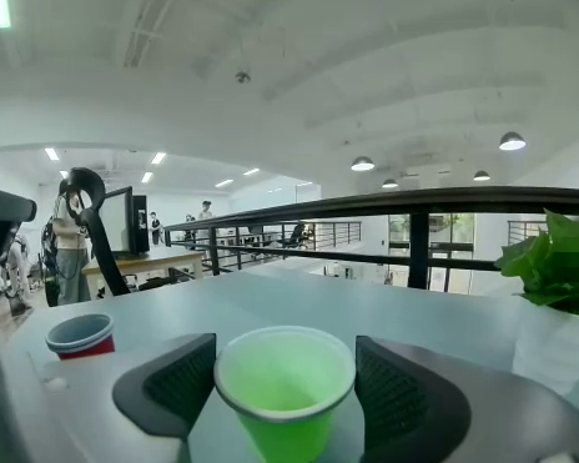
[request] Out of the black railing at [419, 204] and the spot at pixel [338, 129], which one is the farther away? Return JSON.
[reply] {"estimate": "spot at pixel [338, 129]"}
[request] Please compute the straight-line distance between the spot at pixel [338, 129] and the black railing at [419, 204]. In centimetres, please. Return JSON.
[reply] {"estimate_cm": 492.3}
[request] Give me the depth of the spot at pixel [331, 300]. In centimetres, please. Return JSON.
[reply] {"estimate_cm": 41.3}
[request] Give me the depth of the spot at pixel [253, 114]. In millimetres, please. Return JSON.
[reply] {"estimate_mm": 3489}
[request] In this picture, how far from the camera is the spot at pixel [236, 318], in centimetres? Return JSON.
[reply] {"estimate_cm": 33.3}
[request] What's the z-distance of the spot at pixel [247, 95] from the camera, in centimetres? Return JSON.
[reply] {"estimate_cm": 329.1}
